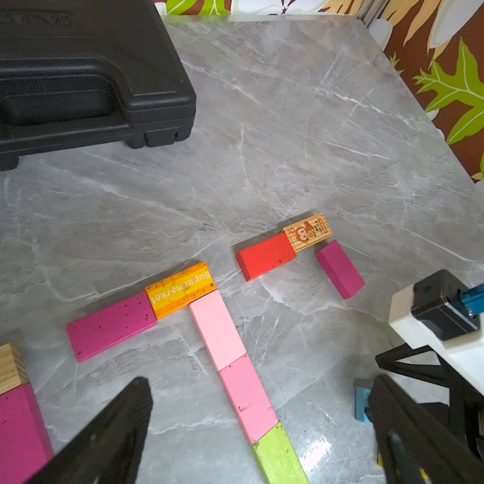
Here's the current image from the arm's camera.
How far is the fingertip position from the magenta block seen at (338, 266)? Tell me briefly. Looks like 23.7cm.
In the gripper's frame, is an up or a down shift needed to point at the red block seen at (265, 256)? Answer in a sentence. It's down.
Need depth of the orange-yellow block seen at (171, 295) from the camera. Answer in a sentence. That's 24.0cm.
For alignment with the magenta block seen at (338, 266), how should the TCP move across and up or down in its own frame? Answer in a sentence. You'd move 9.1cm right and 8.0cm down.
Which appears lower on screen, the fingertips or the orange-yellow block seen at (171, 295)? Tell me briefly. The fingertips are lower in the picture.
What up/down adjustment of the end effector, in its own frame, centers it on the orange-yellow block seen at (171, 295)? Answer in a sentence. It's 6.1cm down in the gripper's frame.
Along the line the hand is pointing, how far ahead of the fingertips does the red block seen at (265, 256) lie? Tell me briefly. 18.5cm forward.
